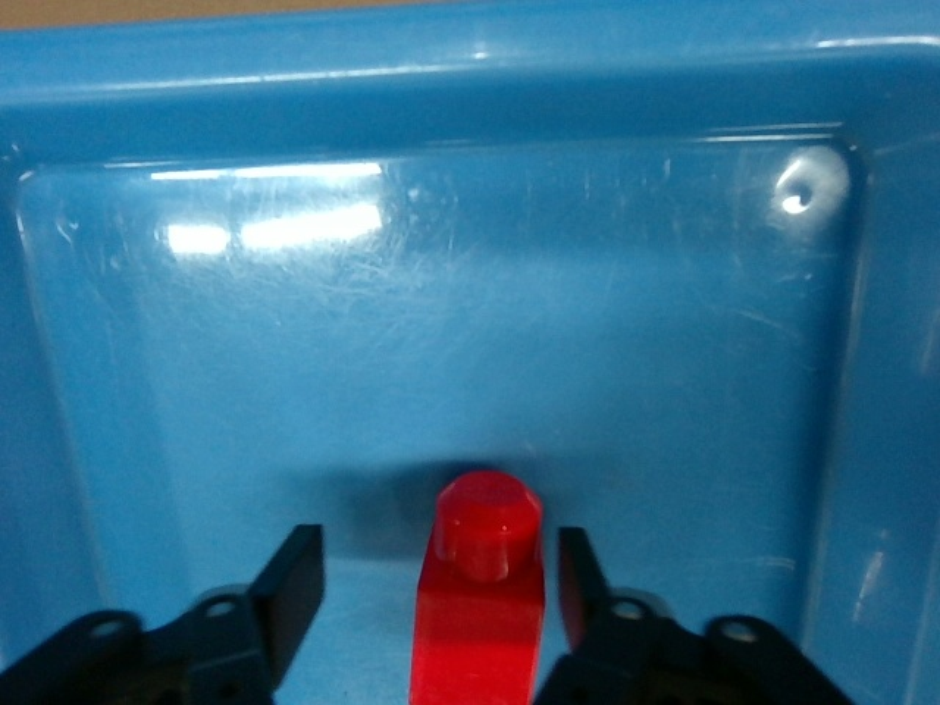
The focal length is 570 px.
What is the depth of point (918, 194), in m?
0.121
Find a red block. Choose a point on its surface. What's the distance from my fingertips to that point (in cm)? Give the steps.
Where the fingertips would meet: pixel (438, 574), depth ~ 16.4 cm
Red block: pixel (478, 589), depth ~ 13.4 cm
Forward = object depth - fingertip depth = 13.4 - 16.4 = -3.0 cm
Right of the fingertips ~ 1.1 cm
Down from the fingertips ~ -0.8 cm
Distance = sqrt(forward**2 + right**2 + down**2) = sqrt((-3.0)**2 + 1.1**2 + (-0.8)**2) = 3.3 cm
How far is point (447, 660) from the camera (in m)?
0.136
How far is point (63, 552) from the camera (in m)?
0.168
